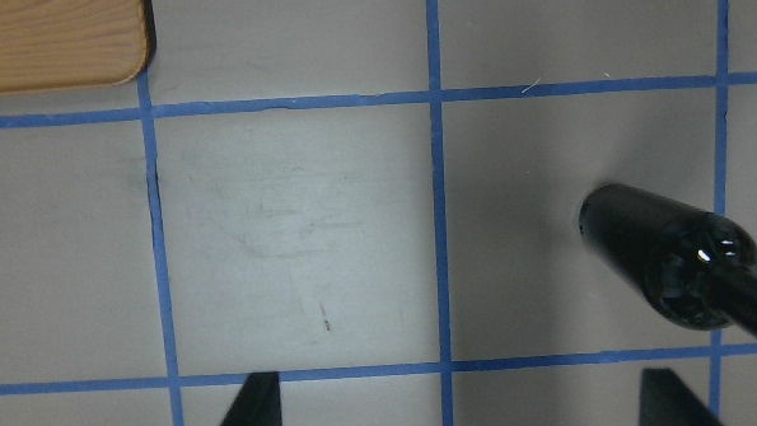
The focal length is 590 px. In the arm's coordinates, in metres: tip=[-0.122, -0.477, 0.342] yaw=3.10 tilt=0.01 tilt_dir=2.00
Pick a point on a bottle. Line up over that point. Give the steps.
Bottle: at (694, 262)
Going straight down, the gripper lands at: (423, 193)
Error right in the picture ≈ 0.149 m
Error up in the picture ≈ -0.016 m
Picture right, in the arm's axes = (cos(yaw), sin(yaw)) = (cos(3.10), sin(3.10)) = (-0.999, 0.042)
Picture up, in the arm's axes = (-sin(yaw), cos(yaw)) = (-0.042, -0.999)
Move = error right × picture right + error up × picture up = 0.149 × (-0.999, 0.042) + (-0.016) × (-0.042, -0.999) = (-0.148, 0.022) m
Goal = tip + move = (-0.122, -0.477) + (-0.148, 0.022) = (-0.270, -0.455) m
Length of the move = √((-0.148)² + 0.022²) = 0.150 m
Lined up before the move (within 0.02 m)? 0.150 ≥ 0.02, so no
